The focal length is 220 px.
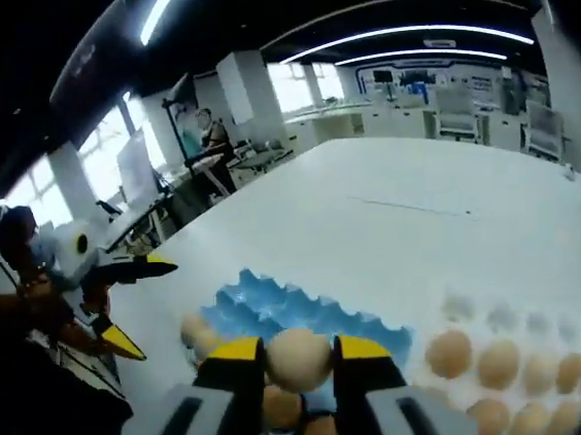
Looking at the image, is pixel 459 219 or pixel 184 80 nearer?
pixel 459 219

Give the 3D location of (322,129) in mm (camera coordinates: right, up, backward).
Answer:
(480, 1363, -3087)

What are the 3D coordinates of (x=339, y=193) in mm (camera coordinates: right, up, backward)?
(115, 57, -503)

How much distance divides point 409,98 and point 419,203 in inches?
97.93

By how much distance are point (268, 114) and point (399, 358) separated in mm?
4541

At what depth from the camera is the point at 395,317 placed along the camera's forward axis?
200 millimetres

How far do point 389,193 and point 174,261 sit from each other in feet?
1.717

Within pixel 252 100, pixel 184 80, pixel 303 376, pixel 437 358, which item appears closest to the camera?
pixel 303 376

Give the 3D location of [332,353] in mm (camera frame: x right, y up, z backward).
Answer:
(22, -72, -96)

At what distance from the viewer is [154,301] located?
346mm

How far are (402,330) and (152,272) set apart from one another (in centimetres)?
32.6

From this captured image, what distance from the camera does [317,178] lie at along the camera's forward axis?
636 mm

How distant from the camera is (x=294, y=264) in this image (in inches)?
13.12

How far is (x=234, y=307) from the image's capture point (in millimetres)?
244

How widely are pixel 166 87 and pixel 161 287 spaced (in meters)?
4.855

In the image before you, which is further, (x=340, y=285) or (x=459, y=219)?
(x=459, y=219)

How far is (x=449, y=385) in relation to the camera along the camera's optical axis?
0.306 ft

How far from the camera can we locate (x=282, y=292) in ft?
0.838

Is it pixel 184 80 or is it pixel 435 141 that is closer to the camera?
pixel 435 141

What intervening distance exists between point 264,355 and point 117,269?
270 mm

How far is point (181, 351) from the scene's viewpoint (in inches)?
9.16

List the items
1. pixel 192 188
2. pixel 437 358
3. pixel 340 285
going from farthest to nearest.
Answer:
pixel 192 188 > pixel 340 285 > pixel 437 358

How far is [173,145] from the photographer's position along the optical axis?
12.453 ft
